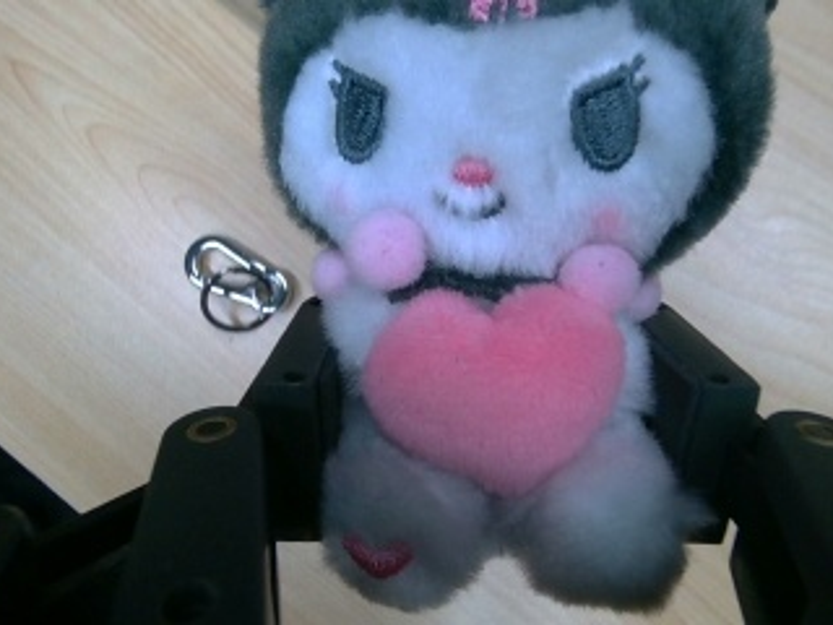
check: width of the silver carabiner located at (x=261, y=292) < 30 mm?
no

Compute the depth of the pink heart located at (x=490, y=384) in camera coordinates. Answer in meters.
It's 0.073 m away.

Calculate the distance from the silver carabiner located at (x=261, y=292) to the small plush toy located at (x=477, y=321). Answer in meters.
About 0.185 m apart.

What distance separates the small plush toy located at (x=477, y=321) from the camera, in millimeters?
It's 76 mm away.

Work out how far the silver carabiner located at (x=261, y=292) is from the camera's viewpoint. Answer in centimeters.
It's roughly 24.2 cm from the lens.

